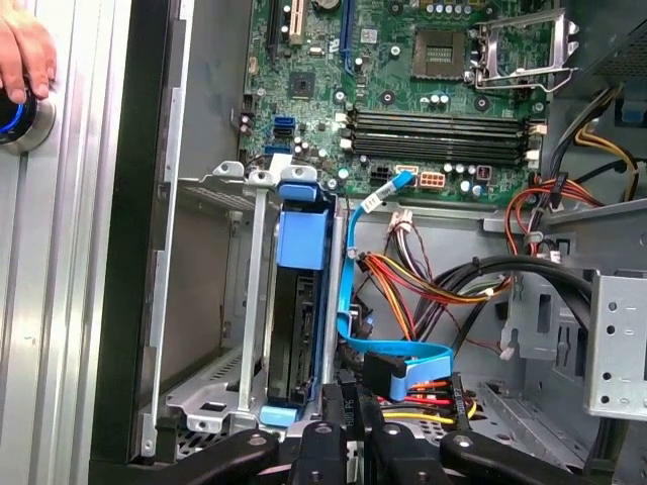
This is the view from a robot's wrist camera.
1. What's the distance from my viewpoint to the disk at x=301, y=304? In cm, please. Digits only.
19.1
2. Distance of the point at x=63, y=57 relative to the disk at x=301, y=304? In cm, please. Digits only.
35.8
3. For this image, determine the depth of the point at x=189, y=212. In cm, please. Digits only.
25.5
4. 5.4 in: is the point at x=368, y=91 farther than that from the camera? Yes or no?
Yes.
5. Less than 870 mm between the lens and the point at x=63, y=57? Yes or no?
Yes.
